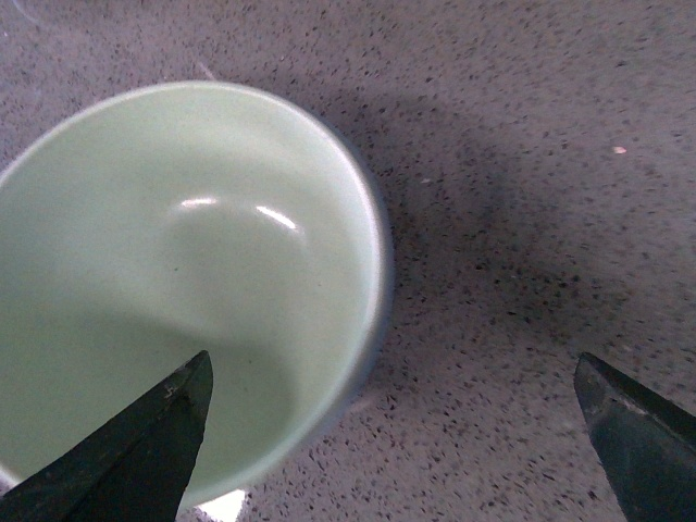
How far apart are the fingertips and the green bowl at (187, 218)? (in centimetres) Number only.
13.7

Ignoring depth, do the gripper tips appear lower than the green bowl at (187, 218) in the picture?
yes

